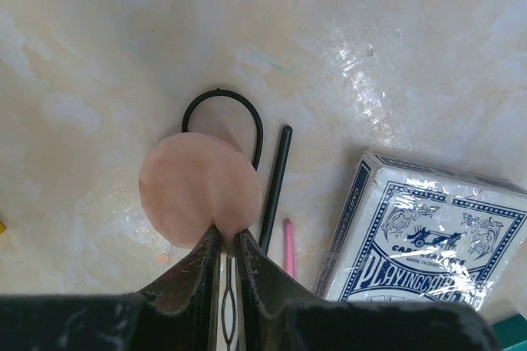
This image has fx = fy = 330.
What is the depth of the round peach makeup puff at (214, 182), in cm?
14.4
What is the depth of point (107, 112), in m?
0.141
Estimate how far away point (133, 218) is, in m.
0.160
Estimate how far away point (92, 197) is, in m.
0.158
